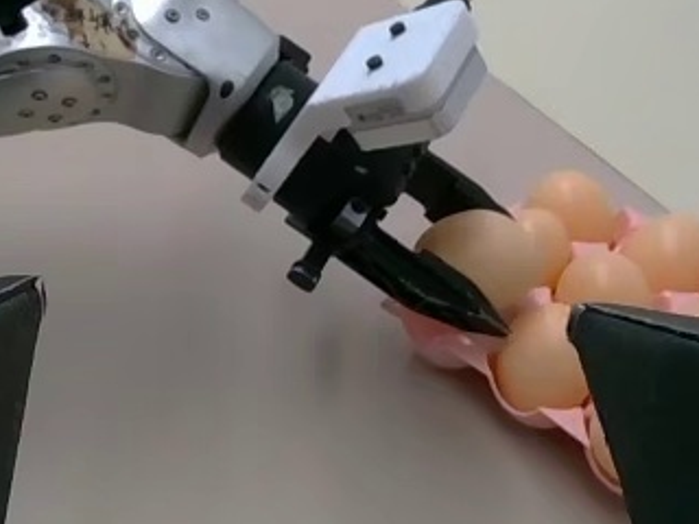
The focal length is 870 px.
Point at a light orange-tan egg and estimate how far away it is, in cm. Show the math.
Position in the image: (571, 195)
Opposite edges: (543, 179), (615, 233)
Apparent size = sqrt((615 - 543)^2 + (233 - 179)^2) = 90 px
True size: about 4.1 cm
Distance from the camera = focal length * true size / apparent size = 870 * 4.1 / 90 = 39.6 cm
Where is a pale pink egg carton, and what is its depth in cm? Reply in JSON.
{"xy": [455, 350], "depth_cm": 36.1}
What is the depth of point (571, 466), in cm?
34.7
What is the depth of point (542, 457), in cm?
34.9
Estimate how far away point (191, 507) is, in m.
0.33
